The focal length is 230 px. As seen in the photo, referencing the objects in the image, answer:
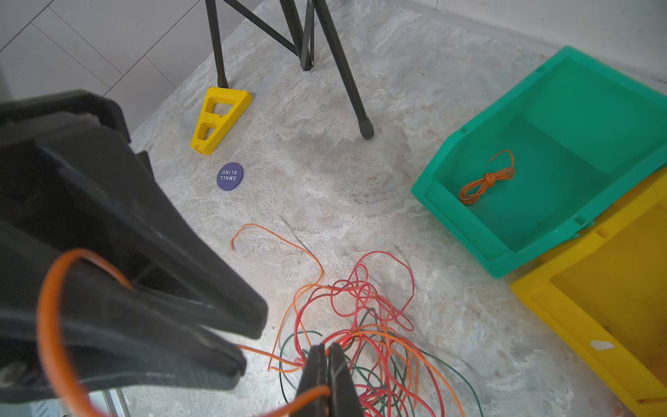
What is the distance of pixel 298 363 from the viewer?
27.9 cm

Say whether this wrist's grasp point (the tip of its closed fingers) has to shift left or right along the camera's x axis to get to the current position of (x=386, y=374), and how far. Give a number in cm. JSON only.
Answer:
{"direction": "right", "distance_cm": 6.6}

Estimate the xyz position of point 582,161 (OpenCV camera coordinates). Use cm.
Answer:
(29.2, -6.2, 26.3)

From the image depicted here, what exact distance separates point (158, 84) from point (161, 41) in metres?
0.086

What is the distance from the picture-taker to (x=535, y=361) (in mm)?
227

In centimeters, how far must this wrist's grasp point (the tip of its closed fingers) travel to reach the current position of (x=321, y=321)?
20.4

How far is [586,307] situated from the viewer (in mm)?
226

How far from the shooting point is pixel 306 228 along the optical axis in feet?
1.095

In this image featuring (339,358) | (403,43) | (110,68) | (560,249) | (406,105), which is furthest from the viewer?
(110,68)

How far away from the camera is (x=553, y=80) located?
0.244 meters

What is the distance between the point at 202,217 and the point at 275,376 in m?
0.253

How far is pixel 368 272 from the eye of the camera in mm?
293

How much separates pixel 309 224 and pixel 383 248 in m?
0.107

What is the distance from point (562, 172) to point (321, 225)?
288mm

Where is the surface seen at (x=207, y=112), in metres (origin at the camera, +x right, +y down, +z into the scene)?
(-0.221, -0.192, 0.444)

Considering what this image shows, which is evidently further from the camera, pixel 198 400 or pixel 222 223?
pixel 222 223

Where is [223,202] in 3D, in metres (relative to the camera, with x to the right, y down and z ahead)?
(-0.164, -0.027, 0.386)

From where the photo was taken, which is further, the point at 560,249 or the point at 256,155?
the point at 256,155

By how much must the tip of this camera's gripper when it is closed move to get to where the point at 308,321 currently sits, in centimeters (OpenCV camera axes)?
(-1.9, 6.7, 19.7)

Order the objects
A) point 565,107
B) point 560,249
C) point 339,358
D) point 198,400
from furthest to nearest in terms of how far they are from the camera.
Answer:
point 198,400, point 565,107, point 560,249, point 339,358

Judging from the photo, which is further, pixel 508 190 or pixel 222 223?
pixel 222 223

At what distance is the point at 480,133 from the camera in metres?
0.247

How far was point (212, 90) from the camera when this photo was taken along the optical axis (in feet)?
1.504

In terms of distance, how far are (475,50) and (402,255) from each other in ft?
1.037

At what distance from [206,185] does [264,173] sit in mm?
111

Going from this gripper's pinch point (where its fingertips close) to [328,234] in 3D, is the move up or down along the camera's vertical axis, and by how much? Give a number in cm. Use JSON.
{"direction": "up", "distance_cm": 3.3}

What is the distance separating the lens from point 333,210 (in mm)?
331
